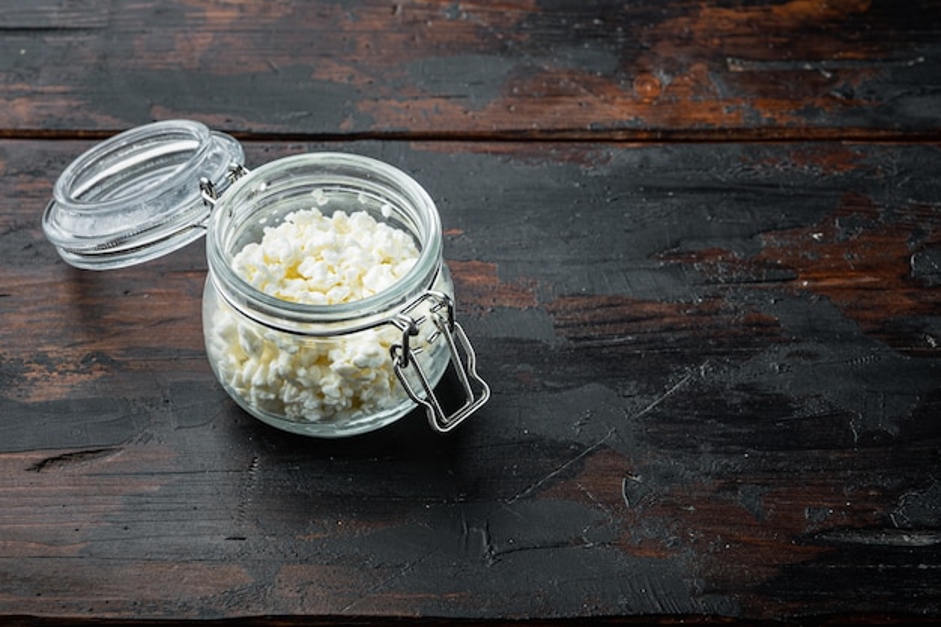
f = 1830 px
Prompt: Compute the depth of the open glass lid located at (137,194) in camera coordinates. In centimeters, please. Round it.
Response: 72 cm from the camera.

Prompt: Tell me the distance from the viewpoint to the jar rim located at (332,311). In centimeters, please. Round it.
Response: Close to 66 cm.

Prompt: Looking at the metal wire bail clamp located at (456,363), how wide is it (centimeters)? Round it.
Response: About 3 cm, judging by the image.

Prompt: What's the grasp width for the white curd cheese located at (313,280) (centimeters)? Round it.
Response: I'd say 8 cm.

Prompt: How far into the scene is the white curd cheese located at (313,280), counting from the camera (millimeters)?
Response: About 685 mm.

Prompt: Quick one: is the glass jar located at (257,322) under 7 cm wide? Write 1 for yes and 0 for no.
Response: 0

